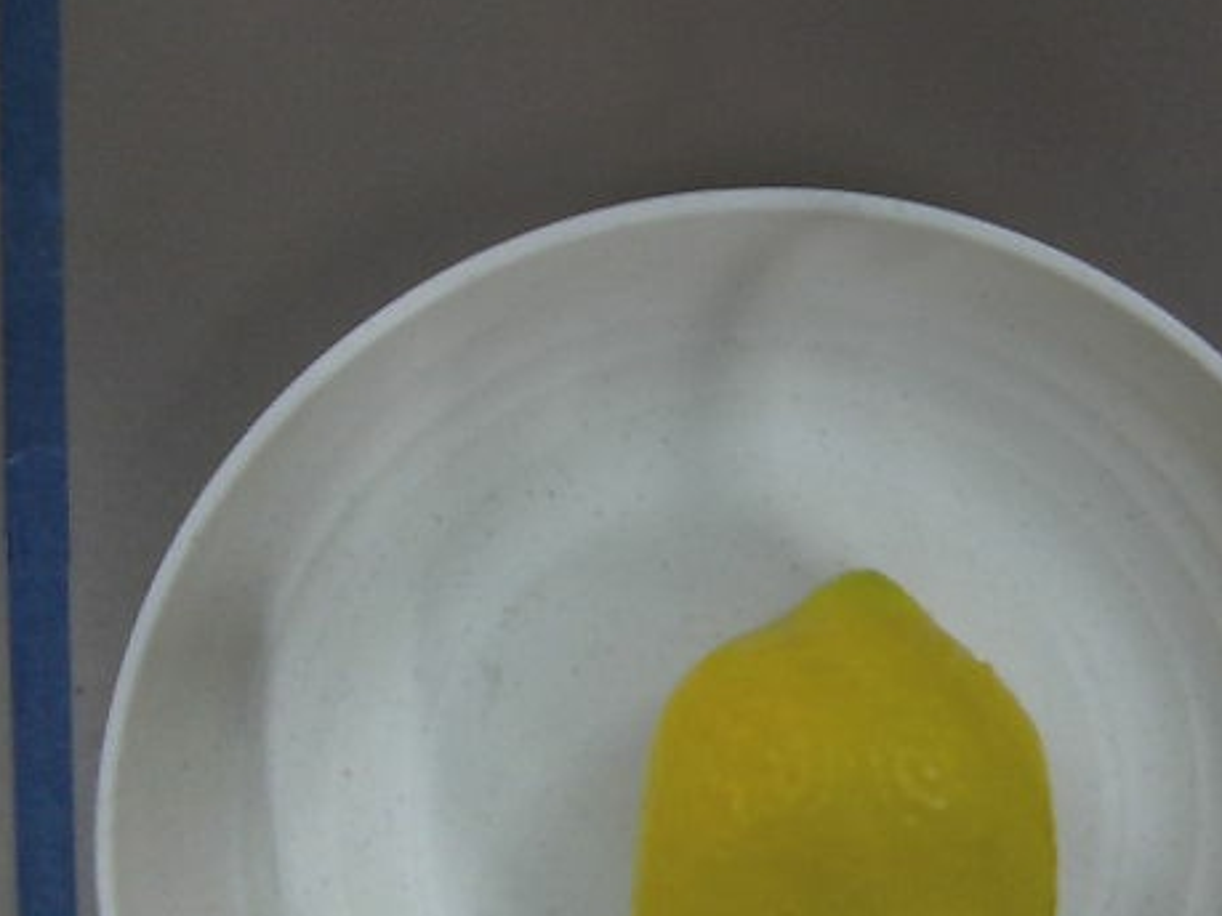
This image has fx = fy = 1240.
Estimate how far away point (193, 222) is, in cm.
19.6
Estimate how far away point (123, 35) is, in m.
0.19
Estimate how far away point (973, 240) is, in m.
0.17
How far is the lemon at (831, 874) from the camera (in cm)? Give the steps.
Real span ≈ 5.1 cm
Edge pixels: (640, 864), (1052, 887)
Span in the image = √((1052 - 640)² + (887 - 864)²) = 413 px
Depth = focal length × real span / span in the image = 1240 × 5.1 / 413 = 15.3 cm
